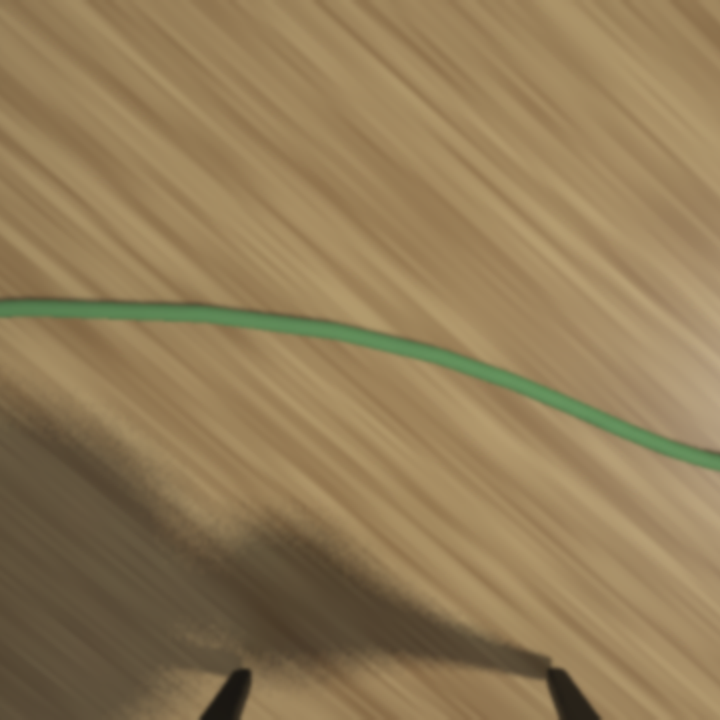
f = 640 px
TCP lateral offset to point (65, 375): 7cm to the left
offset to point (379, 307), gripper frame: 0cm to the left / 8cm up / 1cm forward
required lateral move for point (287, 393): left
